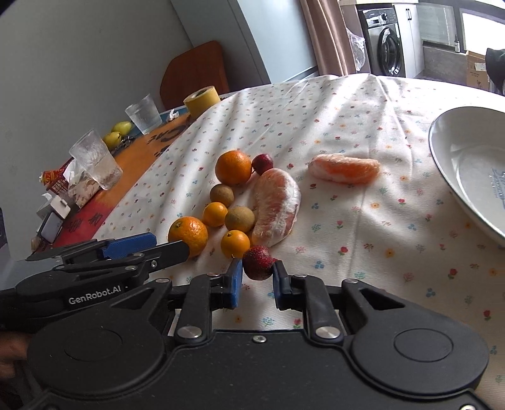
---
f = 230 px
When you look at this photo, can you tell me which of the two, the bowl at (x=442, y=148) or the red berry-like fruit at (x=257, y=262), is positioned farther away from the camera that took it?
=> Looks like the bowl.
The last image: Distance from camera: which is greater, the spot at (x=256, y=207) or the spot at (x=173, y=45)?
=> The spot at (x=173, y=45), by depth.
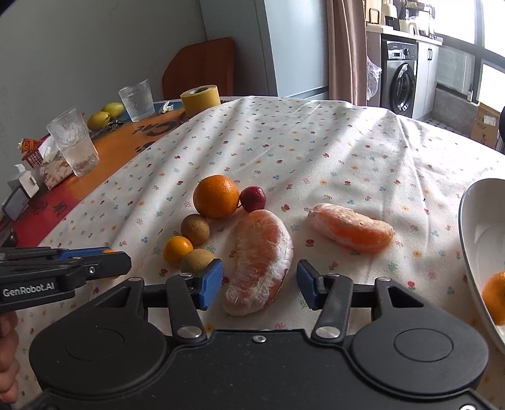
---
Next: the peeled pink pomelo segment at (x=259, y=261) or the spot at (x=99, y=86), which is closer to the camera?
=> the peeled pink pomelo segment at (x=259, y=261)
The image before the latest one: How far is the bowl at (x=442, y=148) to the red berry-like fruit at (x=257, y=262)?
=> 19.9 cm or so.
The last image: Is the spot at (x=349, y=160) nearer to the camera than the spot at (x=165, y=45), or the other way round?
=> That's the spot at (x=349, y=160).
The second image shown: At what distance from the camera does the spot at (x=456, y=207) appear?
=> Maybe 18.4 cm.
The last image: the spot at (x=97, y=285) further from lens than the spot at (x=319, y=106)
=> no
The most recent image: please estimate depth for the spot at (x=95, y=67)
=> Approximately 79.0 cm.
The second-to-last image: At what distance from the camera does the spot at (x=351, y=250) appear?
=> It's roughly 17.2 cm from the lens.
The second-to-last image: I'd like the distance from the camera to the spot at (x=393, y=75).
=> Close to 140.5 cm.
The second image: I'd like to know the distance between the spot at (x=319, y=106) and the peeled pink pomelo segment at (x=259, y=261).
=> It's about 35.7 cm.
